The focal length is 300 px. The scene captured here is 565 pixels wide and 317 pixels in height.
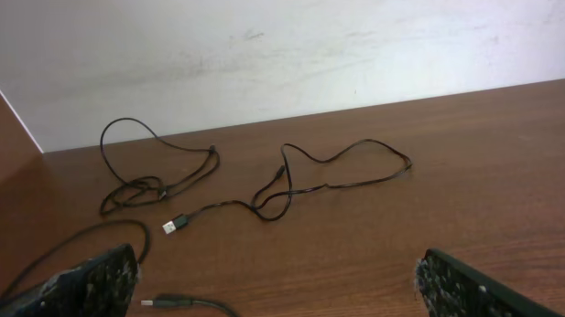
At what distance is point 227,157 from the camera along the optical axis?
0.517 metres

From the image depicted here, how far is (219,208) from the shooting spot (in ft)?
1.304

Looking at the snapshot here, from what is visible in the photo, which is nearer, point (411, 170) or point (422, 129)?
point (411, 170)

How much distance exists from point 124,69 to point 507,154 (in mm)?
663

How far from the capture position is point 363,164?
43.6cm

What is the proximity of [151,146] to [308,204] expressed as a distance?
0.382 metres

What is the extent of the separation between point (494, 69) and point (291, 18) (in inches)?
16.38

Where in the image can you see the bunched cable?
[137, 190]

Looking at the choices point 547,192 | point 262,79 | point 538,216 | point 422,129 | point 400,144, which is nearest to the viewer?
point 538,216

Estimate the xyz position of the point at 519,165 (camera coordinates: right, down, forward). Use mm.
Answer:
(309, 10, 381)

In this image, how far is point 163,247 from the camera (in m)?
0.352

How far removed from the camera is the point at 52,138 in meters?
0.648

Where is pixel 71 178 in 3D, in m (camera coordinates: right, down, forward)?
(-0.382, 0.037, 0.537)

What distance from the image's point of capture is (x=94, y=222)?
0.413 m

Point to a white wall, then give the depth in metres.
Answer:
(311, 47), 0.559 metres

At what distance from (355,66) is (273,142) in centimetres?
22.2

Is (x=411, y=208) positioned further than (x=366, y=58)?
No

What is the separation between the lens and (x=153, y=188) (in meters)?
0.462

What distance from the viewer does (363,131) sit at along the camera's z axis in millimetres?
527
